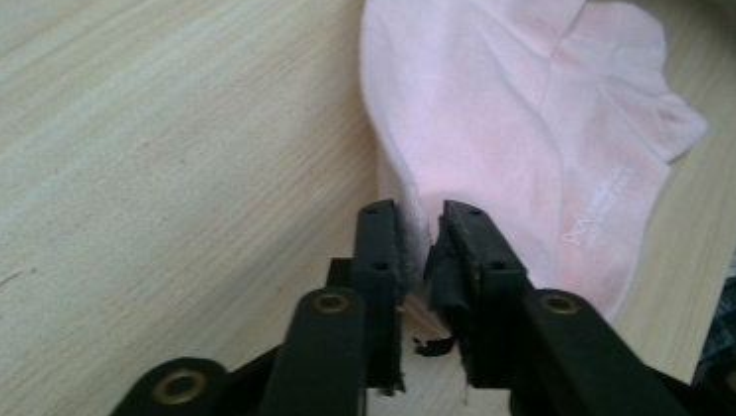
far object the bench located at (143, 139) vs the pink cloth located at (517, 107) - the pink cloth
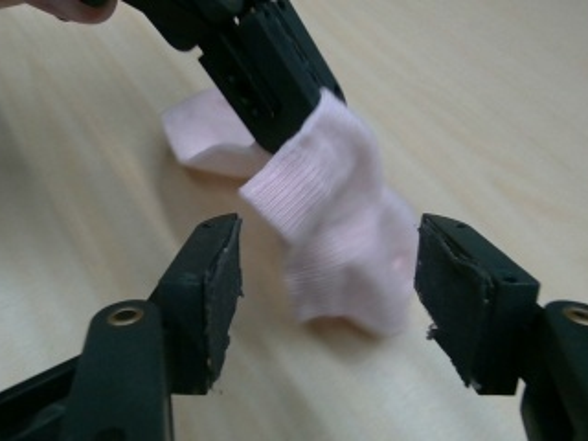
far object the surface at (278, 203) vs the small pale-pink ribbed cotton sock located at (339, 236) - the small pale-pink ribbed cotton sock located at (339, 236)
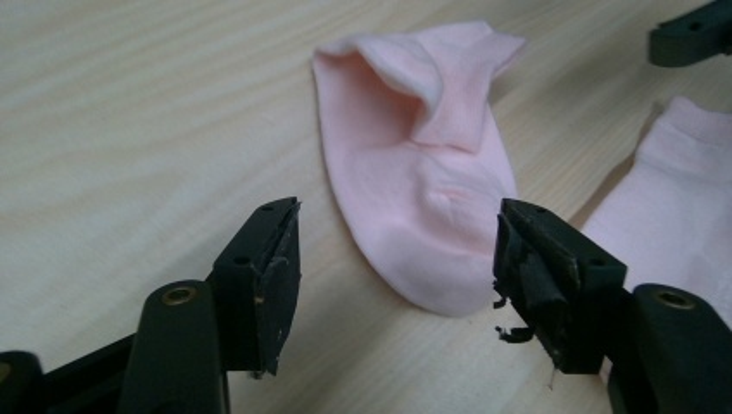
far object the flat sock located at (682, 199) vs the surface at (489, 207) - the flat sock located at (682, 199)
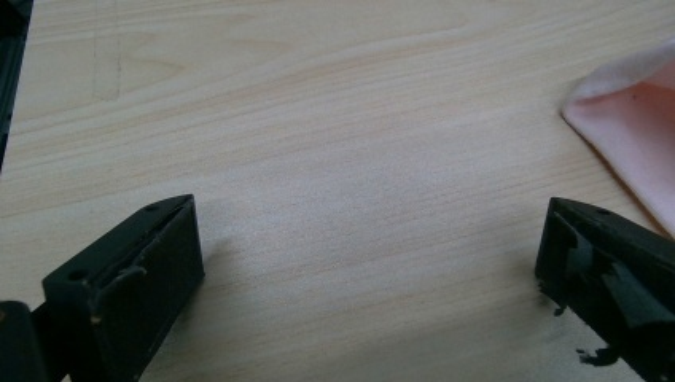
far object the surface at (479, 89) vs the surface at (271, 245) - the surface at (479, 89)
